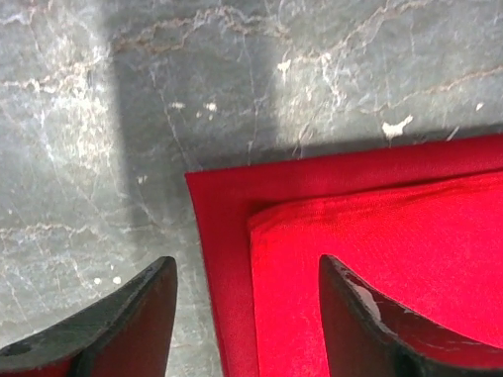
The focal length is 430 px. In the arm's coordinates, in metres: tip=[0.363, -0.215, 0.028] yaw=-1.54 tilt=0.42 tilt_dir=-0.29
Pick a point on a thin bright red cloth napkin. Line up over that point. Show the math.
Thin bright red cloth napkin: pixel (499, 229)
Spot straight below the gripper: (241, 248)
Error right in the picture ≈ 0.104 m
Error up in the picture ≈ 0.000 m
Picture right, in the arm's axes = (cos(yaw), sin(yaw)) = (cos(-1.54), sin(-1.54)) = (0.031, -1.000)
Picture up, in the arm's axes = (-sin(yaw), cos(yaw)) = (1.000, 0.031)
Move = error right · picture right + error up · picture up = 0.104 · (0.031, -1.000) + 0.000 · (1.000, 0.031) = (0.003, -0.104) m
Target = tip + move = (0.363, -0.215) + (0.003, -0.104) = (0.366, -0.319) m
Distance to move = √(0.003² + (-0.104)²) = 0.104 m
Lined up already (within 0.02 m)? 0.104 ≥ 0.02, so no
